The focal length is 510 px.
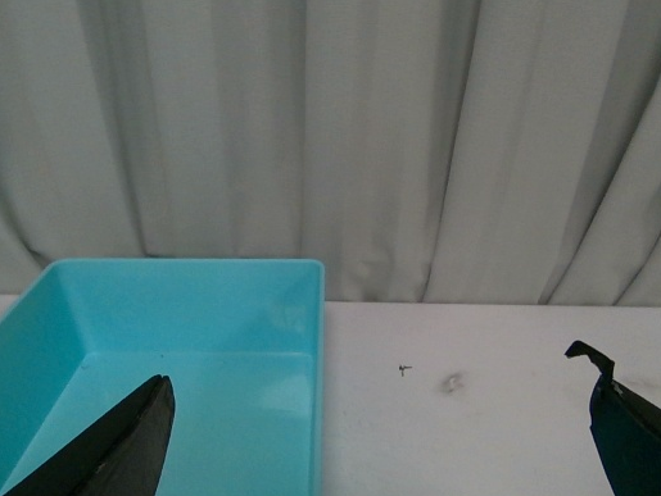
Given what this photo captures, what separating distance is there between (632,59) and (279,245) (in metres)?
0.352

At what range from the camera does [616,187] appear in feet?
1.564

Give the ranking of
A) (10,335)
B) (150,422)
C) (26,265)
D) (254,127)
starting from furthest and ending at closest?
(26,265) → (254,127) → (10,335) → (150,422)

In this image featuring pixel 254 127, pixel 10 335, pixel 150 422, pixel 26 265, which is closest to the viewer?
pixel 150 422

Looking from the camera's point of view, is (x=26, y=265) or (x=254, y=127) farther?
(x=26, y=265)

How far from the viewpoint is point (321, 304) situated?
1.257 feet

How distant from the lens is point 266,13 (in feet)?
1.323

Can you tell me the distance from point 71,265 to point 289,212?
202mm

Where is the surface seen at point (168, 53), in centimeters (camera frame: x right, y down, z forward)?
(-12.9, -15.5, 41.2)

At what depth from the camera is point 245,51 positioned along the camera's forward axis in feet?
1.365

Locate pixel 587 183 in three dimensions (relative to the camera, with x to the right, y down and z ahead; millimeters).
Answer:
(242, -60, 487)

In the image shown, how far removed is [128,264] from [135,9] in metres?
0.208

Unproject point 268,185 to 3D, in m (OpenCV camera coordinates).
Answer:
(-0.058, -0.059, 0.484)

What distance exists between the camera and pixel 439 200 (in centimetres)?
49.3

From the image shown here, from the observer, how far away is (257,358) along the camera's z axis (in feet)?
1.593

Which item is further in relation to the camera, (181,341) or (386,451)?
(181,341)

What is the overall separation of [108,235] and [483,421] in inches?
15.55

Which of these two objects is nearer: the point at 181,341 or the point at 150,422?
the point at 150,422

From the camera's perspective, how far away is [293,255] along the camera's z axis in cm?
52.9

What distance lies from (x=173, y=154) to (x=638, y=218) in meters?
0.444

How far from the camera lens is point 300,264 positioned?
1.459 feet

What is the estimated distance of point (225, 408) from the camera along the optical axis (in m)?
0.429

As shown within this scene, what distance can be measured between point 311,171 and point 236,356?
189 mm
